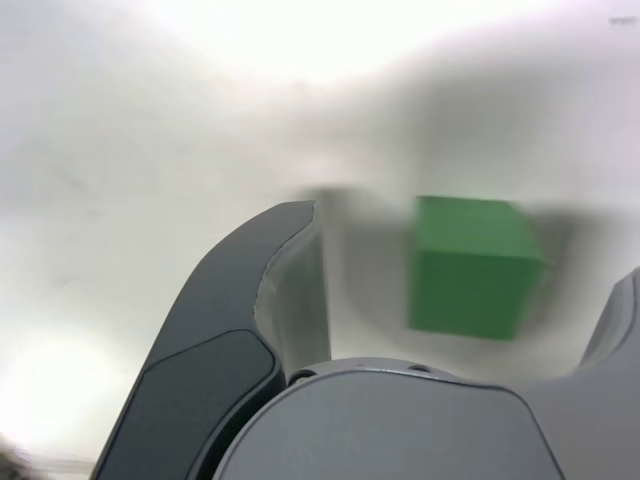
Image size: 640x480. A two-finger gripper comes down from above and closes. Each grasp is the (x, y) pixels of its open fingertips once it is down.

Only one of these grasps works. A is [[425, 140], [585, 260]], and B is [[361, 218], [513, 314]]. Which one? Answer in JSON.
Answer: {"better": "B", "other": "slips"}

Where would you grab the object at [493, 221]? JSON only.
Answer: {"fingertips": [[360, 232], [557, 265]]}

